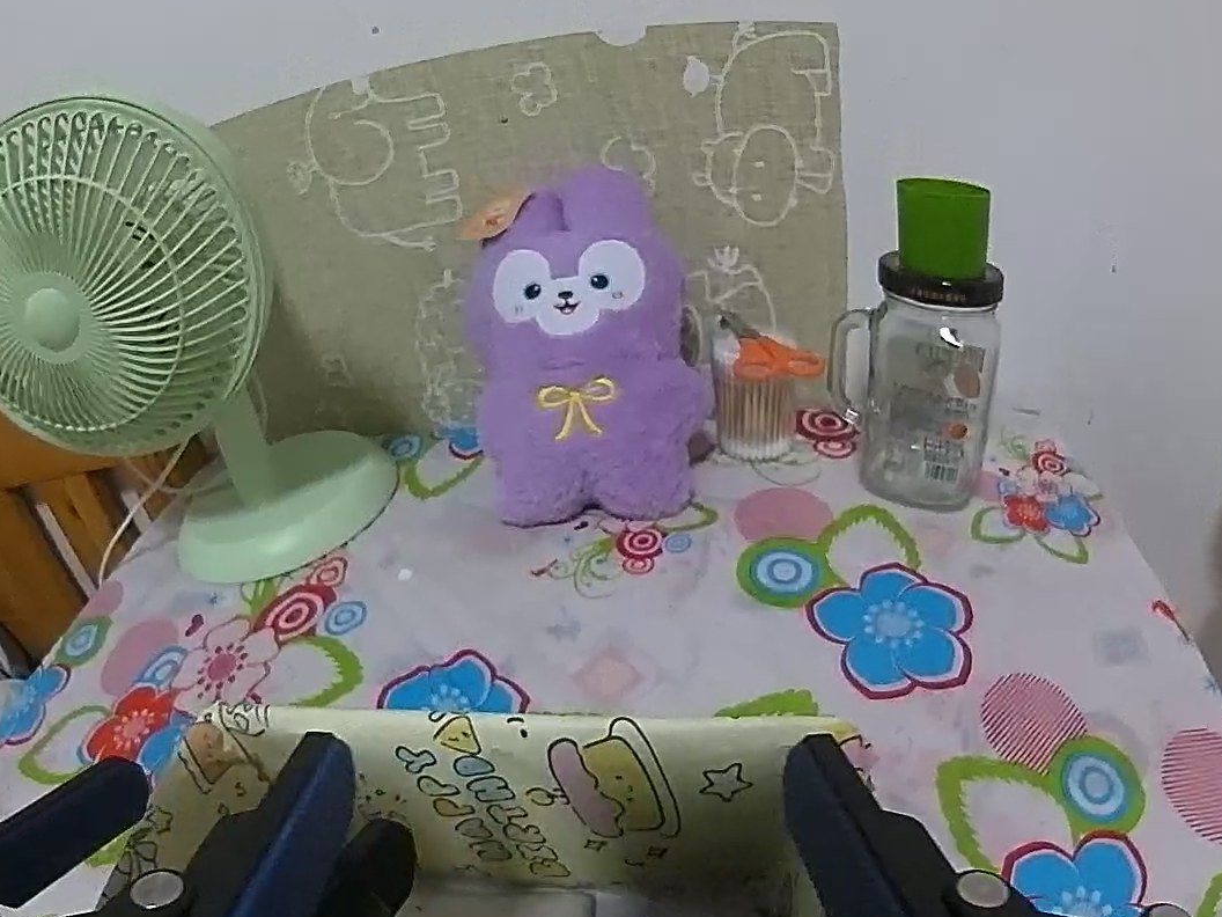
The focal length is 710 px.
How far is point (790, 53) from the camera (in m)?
0.36
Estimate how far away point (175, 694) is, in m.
0.36
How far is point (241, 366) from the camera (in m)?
0.34
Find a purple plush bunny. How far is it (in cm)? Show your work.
Pixel: (588, 411)
Endpoints: (482, 359), (680, 335)
Apparent span = sqrt((680 - 482)**2 + (359 - 335)**2) = 199 px
Physical span ~ 11.8 cm
Distance = focal length * physical span / apparent span = 710 * 11.8 / 199 = 42.1 cm
